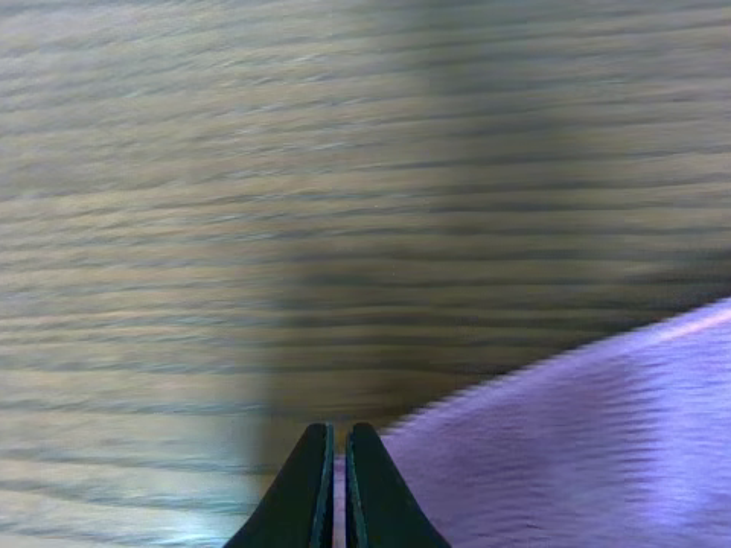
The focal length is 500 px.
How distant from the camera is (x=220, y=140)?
0.418 ft

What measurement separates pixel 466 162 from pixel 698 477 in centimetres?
8.3

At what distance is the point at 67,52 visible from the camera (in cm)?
13.6

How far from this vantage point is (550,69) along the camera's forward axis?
123 mm

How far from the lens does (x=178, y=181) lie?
4.98 inches

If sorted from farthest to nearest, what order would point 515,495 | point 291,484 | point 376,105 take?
1. point 376,105
2. point 515,495
3. point 291,484

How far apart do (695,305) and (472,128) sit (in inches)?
2.50

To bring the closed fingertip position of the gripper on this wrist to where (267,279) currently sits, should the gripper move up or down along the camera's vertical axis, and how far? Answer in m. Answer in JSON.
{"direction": "up", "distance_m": 0.033}

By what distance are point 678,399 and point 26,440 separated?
0.15m

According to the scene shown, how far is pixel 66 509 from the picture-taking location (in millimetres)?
115

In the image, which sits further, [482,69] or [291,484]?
[482,69]

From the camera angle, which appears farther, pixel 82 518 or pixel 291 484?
pixel 82 518

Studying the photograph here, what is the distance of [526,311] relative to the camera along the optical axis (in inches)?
4.51

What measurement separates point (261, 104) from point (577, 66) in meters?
0.08

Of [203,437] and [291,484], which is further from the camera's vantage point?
[203,437]

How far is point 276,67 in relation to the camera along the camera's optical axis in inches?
5.09

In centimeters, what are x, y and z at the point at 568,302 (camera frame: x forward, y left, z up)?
(11.4, -4.6, -0.6)

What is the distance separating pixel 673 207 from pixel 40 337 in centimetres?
15.8

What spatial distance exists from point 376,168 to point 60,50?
99mm

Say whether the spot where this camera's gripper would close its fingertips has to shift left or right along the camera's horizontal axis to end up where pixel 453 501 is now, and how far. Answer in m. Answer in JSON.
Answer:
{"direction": "right", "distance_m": 0.025}

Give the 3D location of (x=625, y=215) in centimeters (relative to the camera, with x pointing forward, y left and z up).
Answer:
(11.6, -5.9, 1.3)

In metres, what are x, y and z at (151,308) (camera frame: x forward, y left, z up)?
(0.122, 0.054, -0.009)

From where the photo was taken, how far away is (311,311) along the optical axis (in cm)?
11.8

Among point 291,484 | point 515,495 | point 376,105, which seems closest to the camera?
point 291,484

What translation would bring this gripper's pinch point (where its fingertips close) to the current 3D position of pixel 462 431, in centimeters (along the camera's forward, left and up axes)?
(1.3, -2.7, 0.0)

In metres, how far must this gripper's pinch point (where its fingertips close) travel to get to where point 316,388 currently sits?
0.02

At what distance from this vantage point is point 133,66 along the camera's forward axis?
0.437 feet
